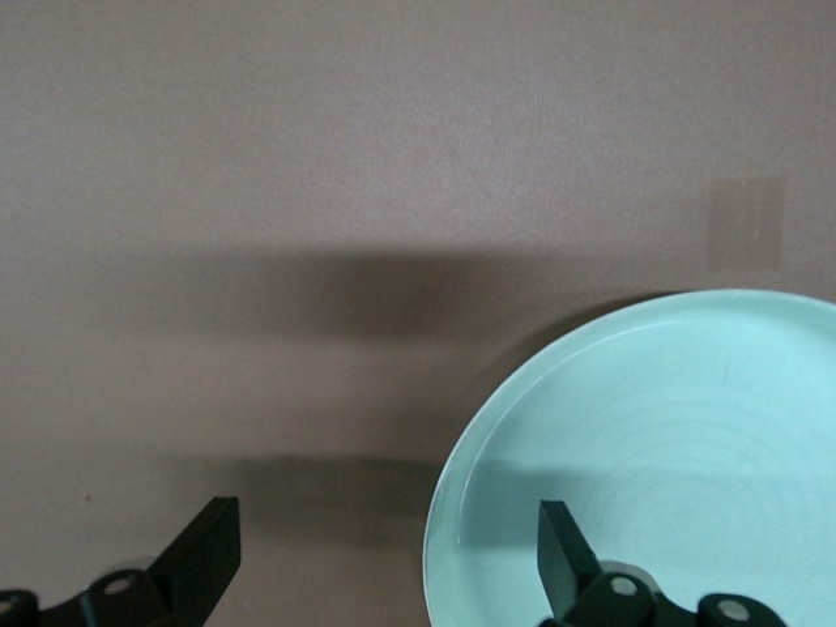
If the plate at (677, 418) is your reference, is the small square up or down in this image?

up

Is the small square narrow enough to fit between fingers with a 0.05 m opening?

yep

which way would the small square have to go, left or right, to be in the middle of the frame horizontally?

left

